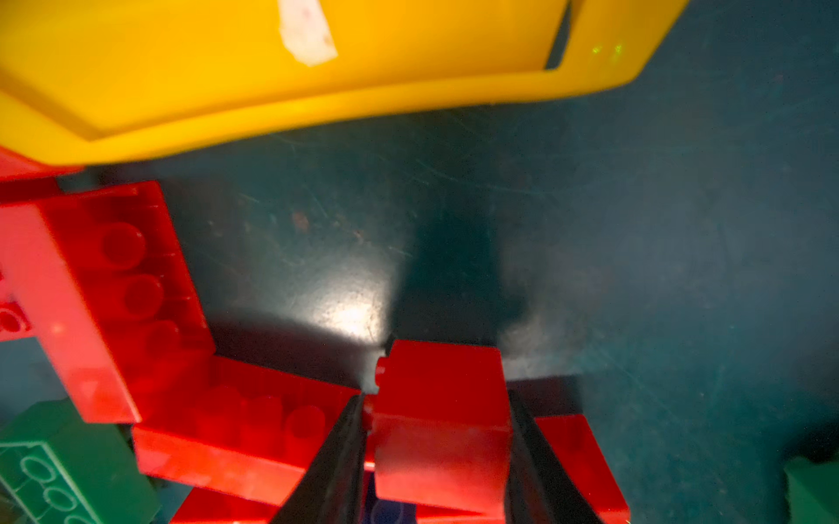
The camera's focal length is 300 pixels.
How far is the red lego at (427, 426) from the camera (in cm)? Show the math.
Actual span ≈ 3.6 cm
Endpoints: (371, 422), (511, 433)
Span in the image = √((511 − 371)² + (433 − 422)²) = 140 px
Depth = focal length × actual span ÷ span in the image = 300 × 3.6 ÷ 140 = 7.7 cm
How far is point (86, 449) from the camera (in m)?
0.12
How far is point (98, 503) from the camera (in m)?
0.12
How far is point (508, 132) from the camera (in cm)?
8.5
